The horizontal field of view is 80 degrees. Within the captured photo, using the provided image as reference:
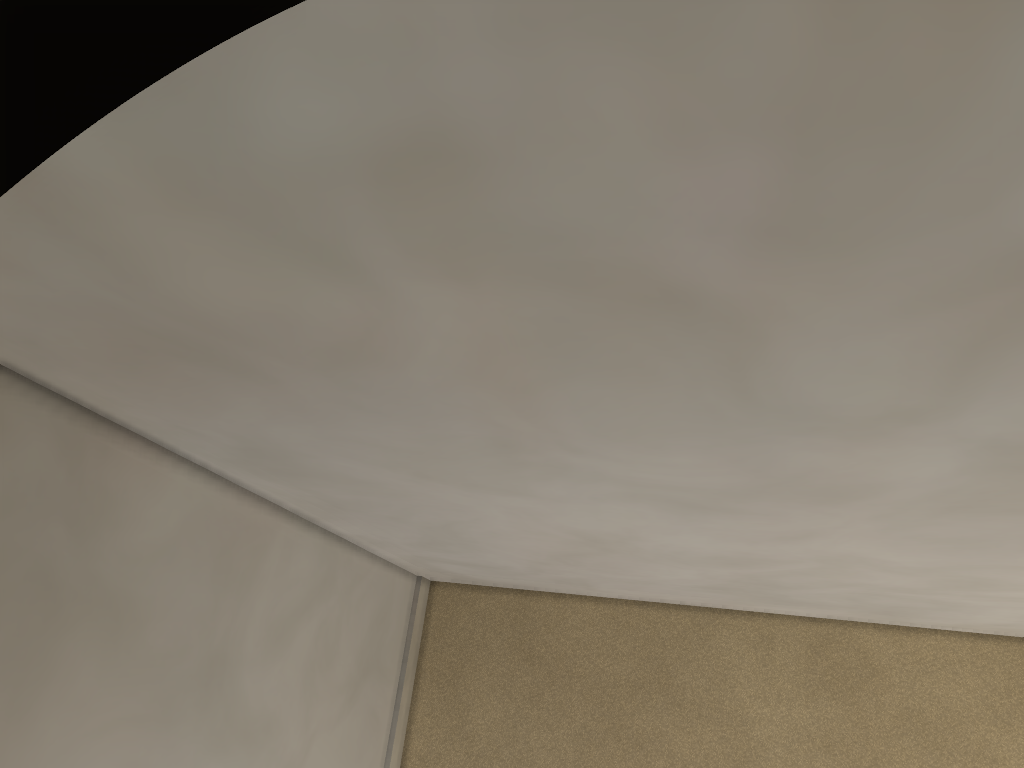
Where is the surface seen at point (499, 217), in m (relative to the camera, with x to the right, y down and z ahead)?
(-0.011, -0.143, 0.526)

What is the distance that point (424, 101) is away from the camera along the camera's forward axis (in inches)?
16.76

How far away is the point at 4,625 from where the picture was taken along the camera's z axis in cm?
99.3

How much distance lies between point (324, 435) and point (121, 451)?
1.441ft

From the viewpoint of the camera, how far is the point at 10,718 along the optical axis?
100.6 centimetres

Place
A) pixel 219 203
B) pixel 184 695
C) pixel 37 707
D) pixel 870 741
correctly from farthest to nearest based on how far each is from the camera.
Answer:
pixel 870 741 → pixel 184 695 → pixel 37 707 → pixel 219 203

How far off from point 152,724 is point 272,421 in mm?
772

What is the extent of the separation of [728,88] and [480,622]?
2736mm

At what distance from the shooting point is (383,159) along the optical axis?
0.480m

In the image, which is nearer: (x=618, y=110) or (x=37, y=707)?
(x=618, y=110)

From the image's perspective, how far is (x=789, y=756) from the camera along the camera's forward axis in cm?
236.6

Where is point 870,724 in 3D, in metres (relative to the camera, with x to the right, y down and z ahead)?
(1.384, 1.314, 2.363)

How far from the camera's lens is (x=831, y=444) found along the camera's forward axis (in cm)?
88.9

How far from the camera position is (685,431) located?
90.7 centimetres

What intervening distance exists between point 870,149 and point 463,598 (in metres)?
2.738

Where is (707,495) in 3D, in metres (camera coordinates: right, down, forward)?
(0.377, 0.215, 1.182)

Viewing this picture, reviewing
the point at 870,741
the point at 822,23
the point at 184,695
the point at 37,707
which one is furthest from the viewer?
the point at 870,741

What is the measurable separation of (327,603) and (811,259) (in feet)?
6.262

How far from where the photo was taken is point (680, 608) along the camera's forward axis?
2666 millimetres

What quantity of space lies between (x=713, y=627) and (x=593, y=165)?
2.588 metres

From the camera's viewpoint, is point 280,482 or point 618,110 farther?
point 280,482

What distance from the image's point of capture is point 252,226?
0.577m

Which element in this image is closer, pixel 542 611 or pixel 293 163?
pixel 293 163
